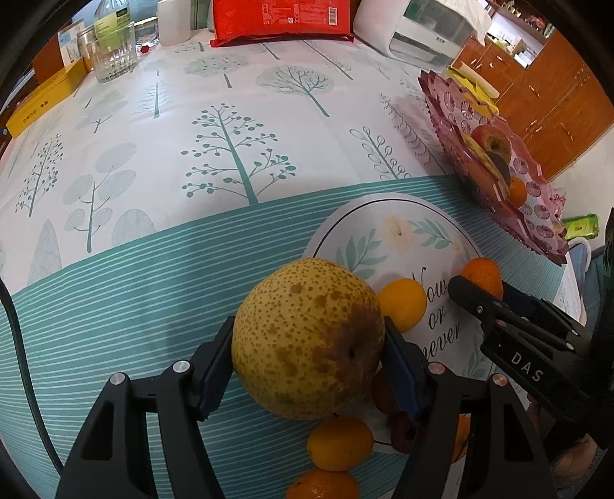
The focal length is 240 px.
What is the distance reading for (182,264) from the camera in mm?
129

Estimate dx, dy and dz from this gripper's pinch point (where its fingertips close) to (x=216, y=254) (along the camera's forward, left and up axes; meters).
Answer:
(0.005, 0.054, 0.038)

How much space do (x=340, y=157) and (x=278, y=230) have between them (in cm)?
9.0

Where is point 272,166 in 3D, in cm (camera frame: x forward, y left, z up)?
(16.7, 2.5, 7.1)

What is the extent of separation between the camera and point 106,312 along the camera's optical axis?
0.11 metres

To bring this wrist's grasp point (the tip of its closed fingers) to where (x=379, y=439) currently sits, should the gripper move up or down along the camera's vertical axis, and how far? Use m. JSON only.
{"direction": "down", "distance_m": 0.081}

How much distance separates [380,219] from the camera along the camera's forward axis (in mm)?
171

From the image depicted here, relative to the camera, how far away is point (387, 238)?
0.548 ft

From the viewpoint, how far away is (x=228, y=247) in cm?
13.9

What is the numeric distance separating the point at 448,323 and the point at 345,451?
123 mm

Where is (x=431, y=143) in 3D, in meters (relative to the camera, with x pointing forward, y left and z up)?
(0.235, -0.155, 0.144)

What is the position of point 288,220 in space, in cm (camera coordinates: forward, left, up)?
(15.4, 1.2, 2.7)

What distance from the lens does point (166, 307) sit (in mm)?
118

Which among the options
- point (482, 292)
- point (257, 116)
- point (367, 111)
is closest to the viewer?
point (482, 292)

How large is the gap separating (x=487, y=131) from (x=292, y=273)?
31.1 centimetres

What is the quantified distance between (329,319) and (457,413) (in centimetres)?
5.3

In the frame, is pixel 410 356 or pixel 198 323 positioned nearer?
pixel 410 356

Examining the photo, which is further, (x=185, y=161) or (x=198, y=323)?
(x=185, y=161)

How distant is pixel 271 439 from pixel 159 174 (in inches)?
7.67

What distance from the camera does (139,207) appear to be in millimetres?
133

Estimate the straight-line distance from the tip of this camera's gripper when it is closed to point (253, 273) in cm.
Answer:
4.2

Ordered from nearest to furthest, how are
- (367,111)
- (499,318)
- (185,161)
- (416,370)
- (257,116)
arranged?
(416,370)
(499,318)
(185,161)
(257,116)
(367,111)

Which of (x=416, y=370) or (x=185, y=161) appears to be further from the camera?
(x=185, y=161)

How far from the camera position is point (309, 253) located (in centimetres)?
14.9

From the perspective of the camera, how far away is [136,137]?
15.2 cm

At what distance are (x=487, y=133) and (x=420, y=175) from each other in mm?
140

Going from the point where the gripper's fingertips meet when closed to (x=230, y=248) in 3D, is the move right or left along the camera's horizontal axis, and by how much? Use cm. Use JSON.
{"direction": "left", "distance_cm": 4.6}
